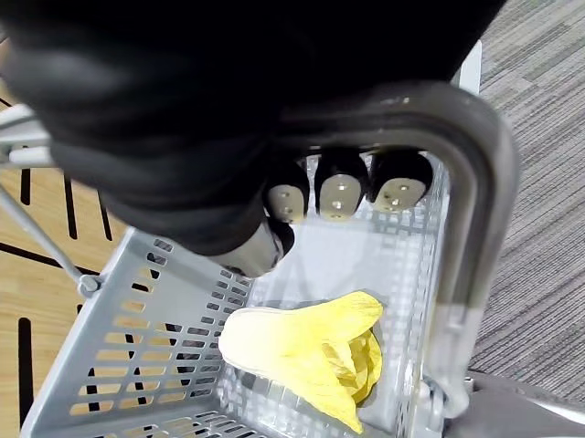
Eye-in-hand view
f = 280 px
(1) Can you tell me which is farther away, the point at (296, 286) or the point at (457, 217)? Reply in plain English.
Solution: That's the point at (296, 286).
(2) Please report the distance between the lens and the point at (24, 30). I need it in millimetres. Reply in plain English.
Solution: Around 37 millimeters.
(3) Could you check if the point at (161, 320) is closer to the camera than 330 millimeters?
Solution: yes
